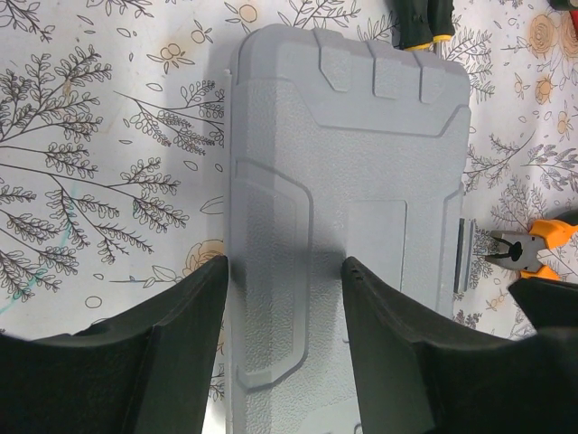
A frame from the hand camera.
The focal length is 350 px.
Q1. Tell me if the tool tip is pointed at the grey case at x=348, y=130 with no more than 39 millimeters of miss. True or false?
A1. false

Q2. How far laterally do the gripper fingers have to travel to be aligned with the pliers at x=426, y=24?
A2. right by 80 millimeters

